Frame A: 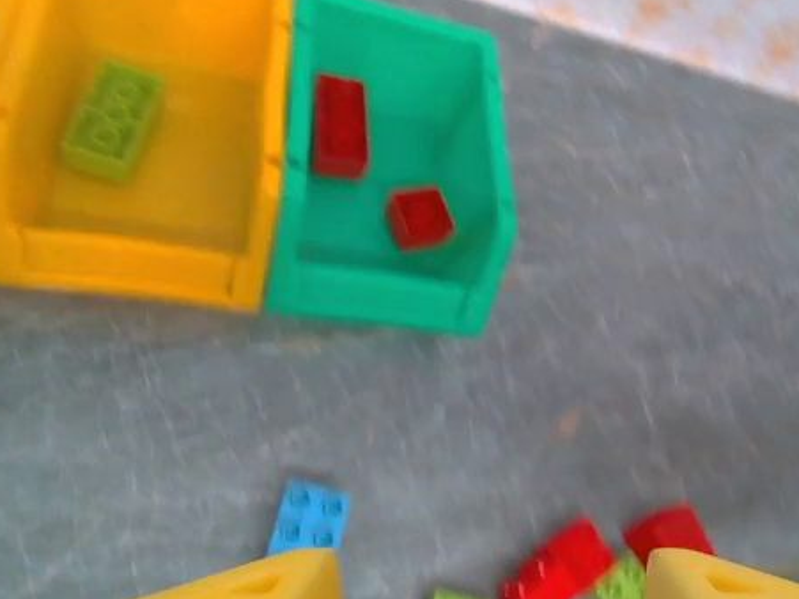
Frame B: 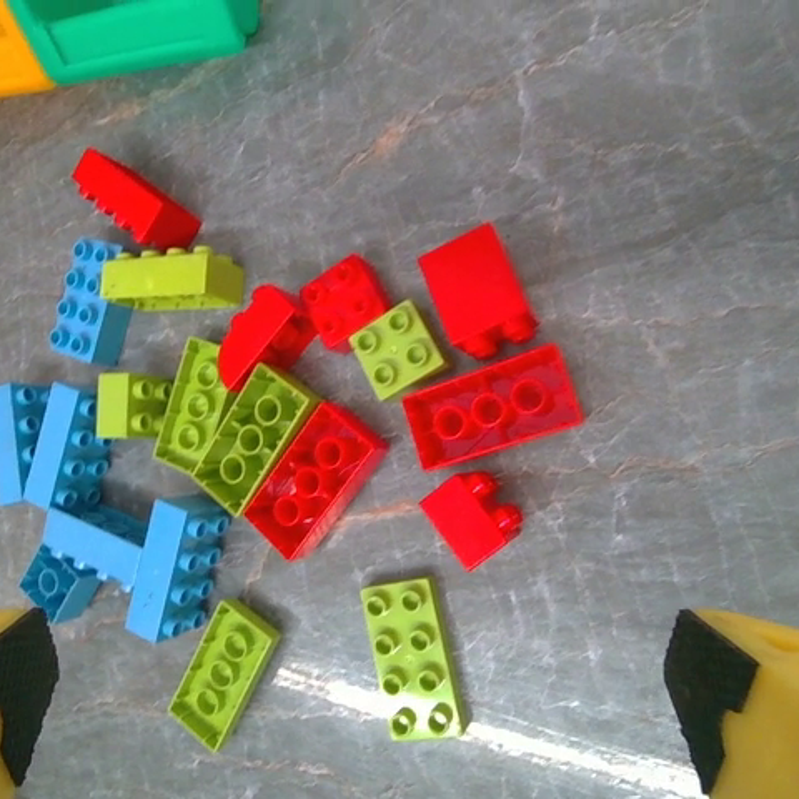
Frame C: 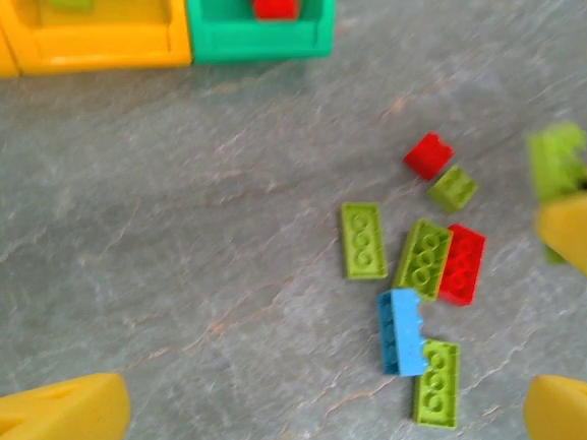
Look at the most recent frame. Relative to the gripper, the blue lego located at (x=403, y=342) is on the right.
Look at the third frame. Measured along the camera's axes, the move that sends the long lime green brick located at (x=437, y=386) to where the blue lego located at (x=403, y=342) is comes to 3.2 cm to the left, 4.0 cm up and 2.2 cm back.
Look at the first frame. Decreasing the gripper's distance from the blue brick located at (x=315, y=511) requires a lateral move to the left.
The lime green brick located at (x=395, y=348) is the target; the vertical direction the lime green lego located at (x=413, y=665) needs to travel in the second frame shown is up.
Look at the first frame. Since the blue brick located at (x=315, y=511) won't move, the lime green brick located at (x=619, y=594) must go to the left in the image to meet it.
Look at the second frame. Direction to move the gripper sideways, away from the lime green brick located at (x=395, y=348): left.
